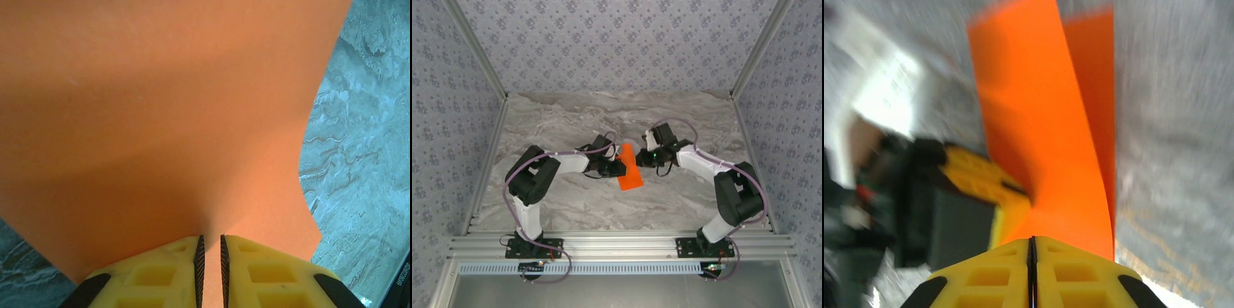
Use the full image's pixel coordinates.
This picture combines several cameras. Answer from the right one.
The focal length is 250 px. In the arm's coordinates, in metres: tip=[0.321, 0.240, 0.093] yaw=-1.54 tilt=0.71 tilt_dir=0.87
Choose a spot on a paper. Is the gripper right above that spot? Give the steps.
Paper: pixel (1041, 128)
Where the gripper would land: (1096, 210)
Error right in the picture ≈ -0.035 m
Error up in the picture ≈ 0.054 m
Picture right, in the arm's axes = (cos(yaw), sin(yaw)) = (cos(-1.54), sin(-1.54)) = (0.031, -1.000)
Picture up, in the arm's axes = (-sin(yaw), cos(yaw)) = (1.000, 0.031)
Move = error right × picture right + error up × picture up = -0.035 × (0.031, -1.000) + 0.054 × (1.000, 0.031) = (0.053, 0.037) m
Goal = tip + move = (0.321, 0.240) + (0.053, 0.037) = (0.374, 0.277) m
Length of the move = √(0.053² + 0.037²) = 0.065 m
Lined up (within 0.02 m)? 0.065 ≥ 0.02, so no
